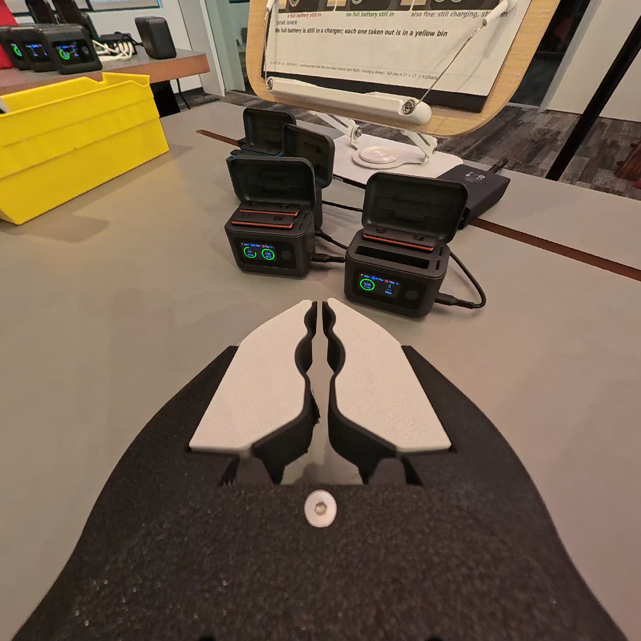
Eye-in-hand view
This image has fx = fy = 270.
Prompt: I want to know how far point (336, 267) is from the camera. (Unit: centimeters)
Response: 27.5 cm.

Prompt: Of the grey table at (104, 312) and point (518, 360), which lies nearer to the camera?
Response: The nearer one is point (518, 360).

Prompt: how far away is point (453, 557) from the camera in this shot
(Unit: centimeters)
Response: Roughly 4.4 cm.

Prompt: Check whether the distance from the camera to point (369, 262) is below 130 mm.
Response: nope

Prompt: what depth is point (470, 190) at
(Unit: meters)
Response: 0.313 m.

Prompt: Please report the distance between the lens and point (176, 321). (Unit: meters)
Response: It's about 0.238 m away.

